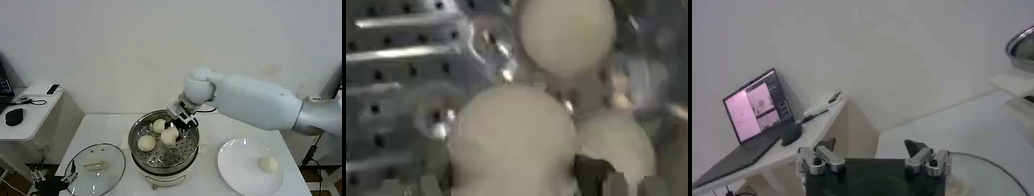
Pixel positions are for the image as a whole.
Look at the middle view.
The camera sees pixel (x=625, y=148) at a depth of 12.1 in.
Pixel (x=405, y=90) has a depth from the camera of 11.5 in.
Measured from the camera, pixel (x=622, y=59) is 14.0 in away.
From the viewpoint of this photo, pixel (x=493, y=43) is 12.4 in away.
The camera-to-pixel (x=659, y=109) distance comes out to 13.6 in.
